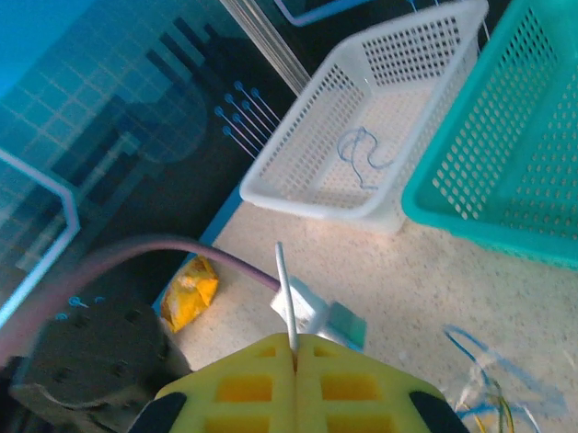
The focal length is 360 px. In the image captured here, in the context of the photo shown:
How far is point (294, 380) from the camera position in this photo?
0.222ft

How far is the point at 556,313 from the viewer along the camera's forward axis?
11.78 inches

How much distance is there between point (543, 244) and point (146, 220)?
659 millimetres

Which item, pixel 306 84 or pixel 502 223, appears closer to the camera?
pixel 502 223

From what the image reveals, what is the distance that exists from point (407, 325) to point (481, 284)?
0.085 metres

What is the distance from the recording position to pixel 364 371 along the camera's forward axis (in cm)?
7.1

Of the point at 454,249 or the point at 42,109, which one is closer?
the point at 454,249

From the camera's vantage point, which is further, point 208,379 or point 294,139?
point 294,139

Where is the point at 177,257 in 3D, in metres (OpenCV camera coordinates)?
(-0.238, 0.088, 0.768)

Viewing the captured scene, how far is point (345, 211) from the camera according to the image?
1.230 feet

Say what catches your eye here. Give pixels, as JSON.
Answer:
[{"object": "thick purple cable", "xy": [170, 244]}]

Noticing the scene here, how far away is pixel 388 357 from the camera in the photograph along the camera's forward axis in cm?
36.8

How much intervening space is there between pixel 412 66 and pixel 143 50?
1.563 ft

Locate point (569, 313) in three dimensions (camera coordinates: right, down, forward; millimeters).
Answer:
(233, 80, 294)

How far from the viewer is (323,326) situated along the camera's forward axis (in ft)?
0.586

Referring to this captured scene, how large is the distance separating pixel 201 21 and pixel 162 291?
554mm

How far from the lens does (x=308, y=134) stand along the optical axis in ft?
1.958

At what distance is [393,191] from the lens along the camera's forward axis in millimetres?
383
